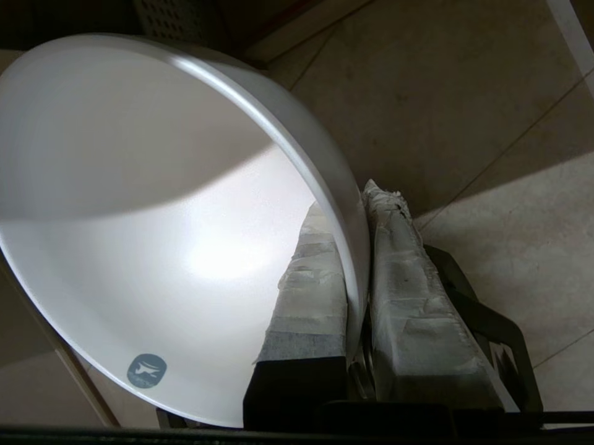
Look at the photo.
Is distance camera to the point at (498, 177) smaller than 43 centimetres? no
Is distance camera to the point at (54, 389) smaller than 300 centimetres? yes
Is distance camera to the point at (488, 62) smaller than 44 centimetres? no
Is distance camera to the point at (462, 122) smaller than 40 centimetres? no
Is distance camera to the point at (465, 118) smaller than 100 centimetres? yes
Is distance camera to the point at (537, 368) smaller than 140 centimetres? yes
